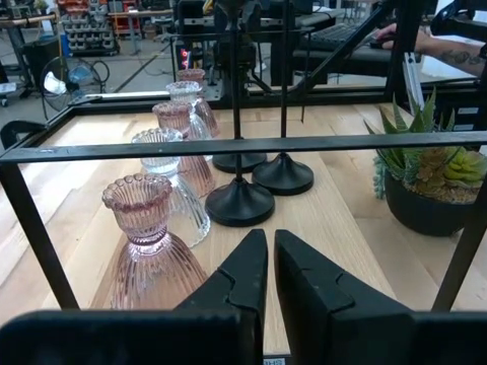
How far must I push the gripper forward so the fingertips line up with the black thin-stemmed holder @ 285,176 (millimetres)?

311 mm

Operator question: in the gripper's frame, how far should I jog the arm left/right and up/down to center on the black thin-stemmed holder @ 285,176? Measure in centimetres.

right: 4.8 cm, then down: 8.1 cm

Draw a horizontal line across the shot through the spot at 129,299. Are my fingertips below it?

no

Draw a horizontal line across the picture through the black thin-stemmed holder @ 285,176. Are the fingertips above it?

no

